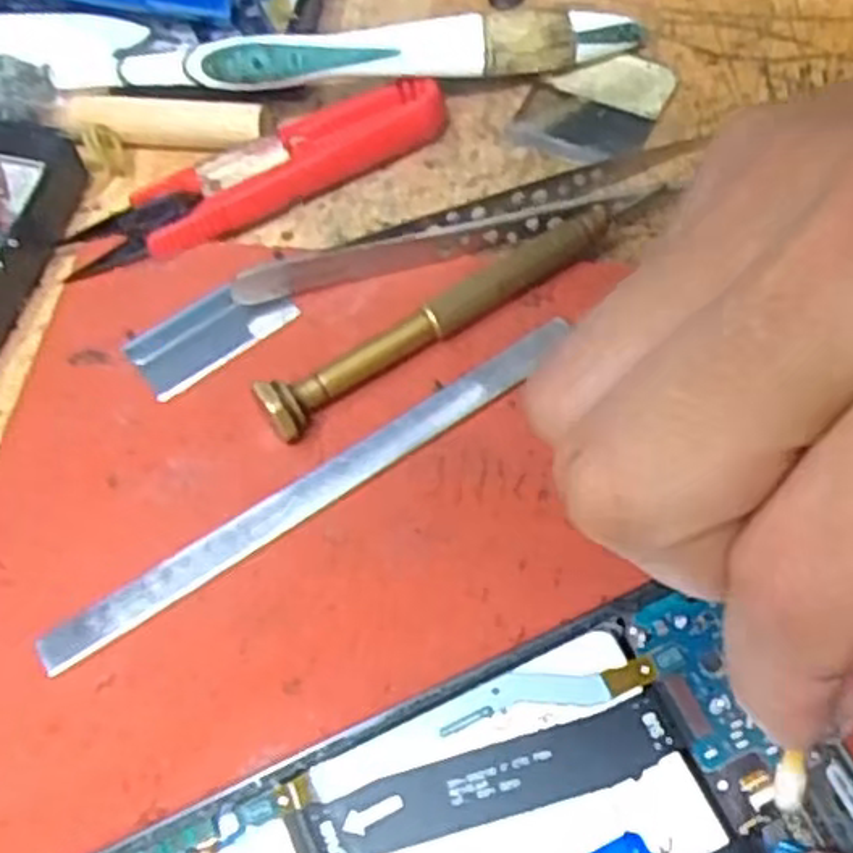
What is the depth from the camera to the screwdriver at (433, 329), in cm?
23.0
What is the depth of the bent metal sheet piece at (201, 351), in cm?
23.4
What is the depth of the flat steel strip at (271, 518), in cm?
21.5
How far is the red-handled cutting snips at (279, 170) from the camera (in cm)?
25.2
